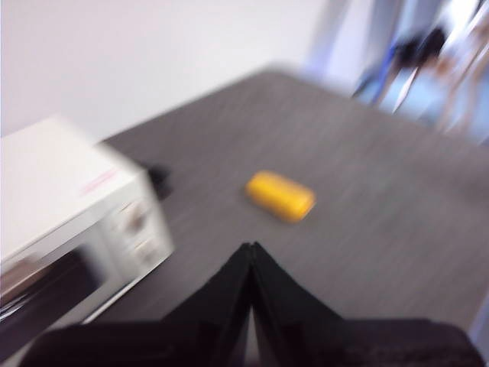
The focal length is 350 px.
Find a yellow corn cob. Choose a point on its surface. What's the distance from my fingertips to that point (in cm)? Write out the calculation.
Where the fingertips would meet: pixel (252, 267), depth ≈ 12.3 cm
Yellow corn cob: pixel (280, 196), depth ≈ 62.4 cm
Ahead = object depth - fingertip depth = 62.4 - 12.3 = 50.1 cm
Right of the fingertips ≈ 5.4 cm
Down from the fingertips ≈ -0.8 cm
Total distance = √(ahead² + right² + down²) = √(50.1² + 5.4² + (-0.8)²) = 50.4 cm
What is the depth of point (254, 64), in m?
1.05
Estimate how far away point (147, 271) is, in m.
0.51
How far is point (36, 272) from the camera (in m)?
0.34
